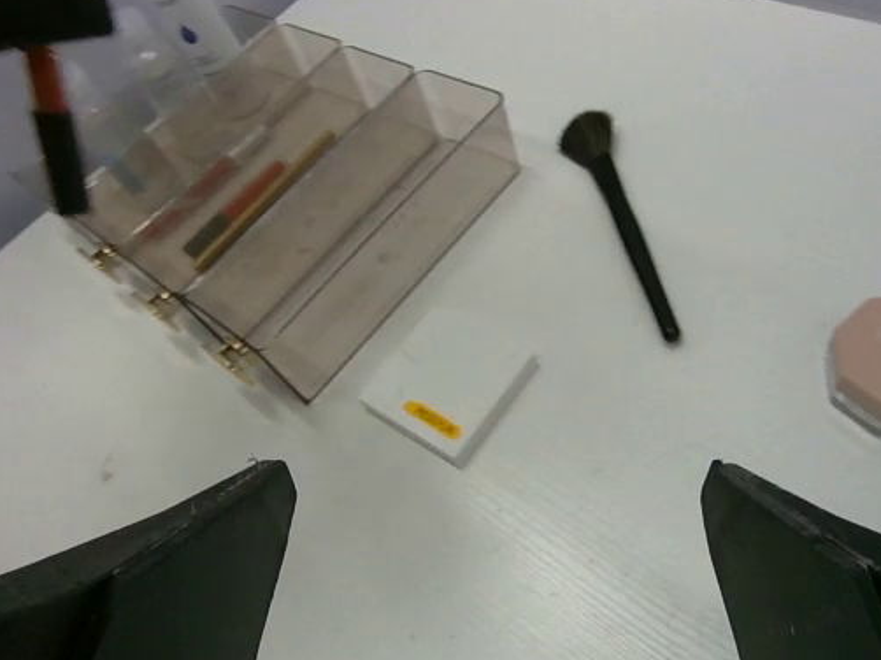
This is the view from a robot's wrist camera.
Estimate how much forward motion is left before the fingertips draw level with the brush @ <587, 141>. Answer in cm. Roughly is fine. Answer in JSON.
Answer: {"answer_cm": 34}
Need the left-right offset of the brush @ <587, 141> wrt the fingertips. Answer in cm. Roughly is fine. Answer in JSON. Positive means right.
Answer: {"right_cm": 6}
